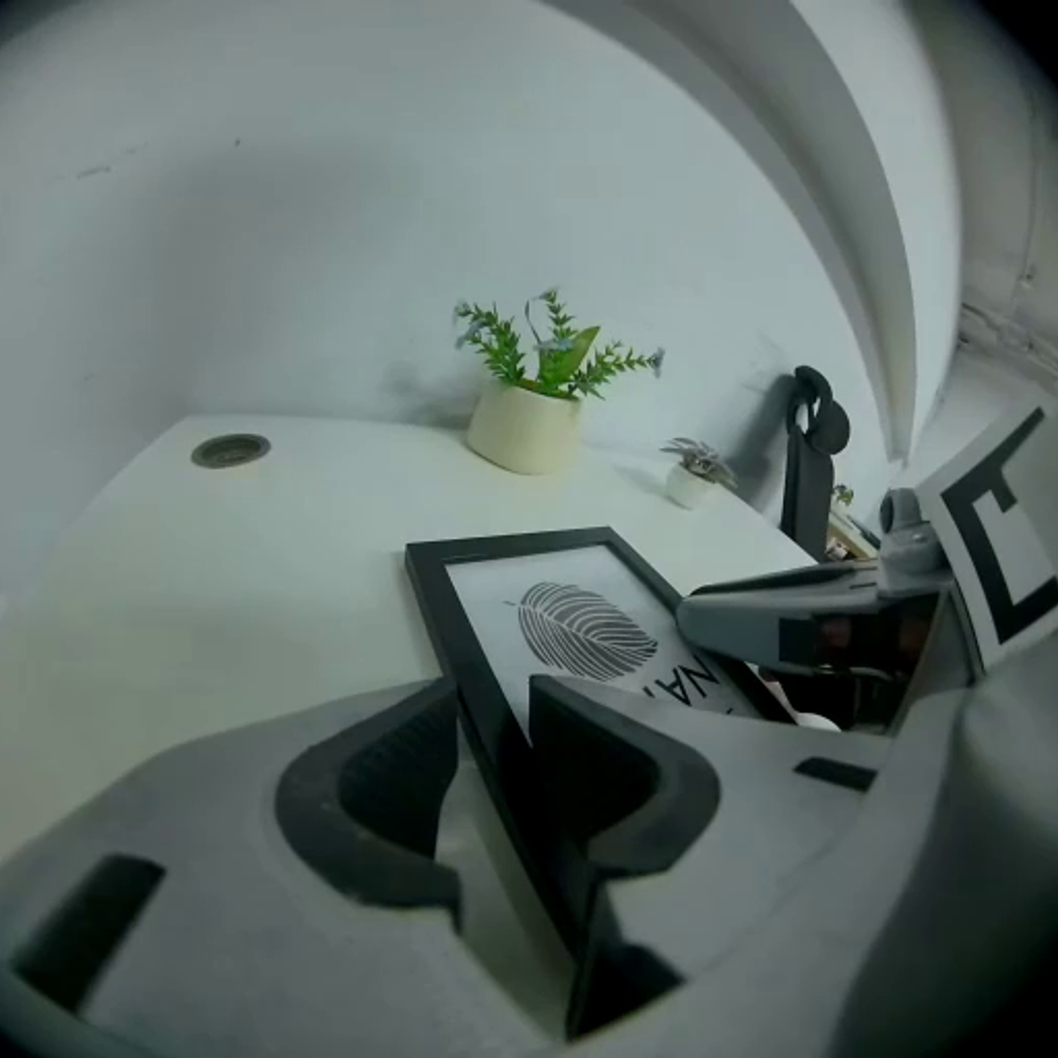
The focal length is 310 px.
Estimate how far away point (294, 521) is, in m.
0.174
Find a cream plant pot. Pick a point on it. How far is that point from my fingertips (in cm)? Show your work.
Where the fingertips would meet: pixel (511, 670), depth ≈ 11.0 cm
Cream plant pot: pixel (523, 430), depth ≈ 28.7 cm
Ahead = object depth - fingertip depth = 28.7 - 11.0 = 17.7 cm
Right of the fingertips ≈ 2.4 cm
Down from the fingertips ≈ -14.5 cm
Distance = √(ahead² + right² + down²) = √(17.7² + 2.4² + (-14.5)²) = 23.0 cm
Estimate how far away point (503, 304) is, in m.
0.312
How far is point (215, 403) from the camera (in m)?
0.265
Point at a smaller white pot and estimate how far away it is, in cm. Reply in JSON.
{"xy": [689, 490], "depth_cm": 33.2}
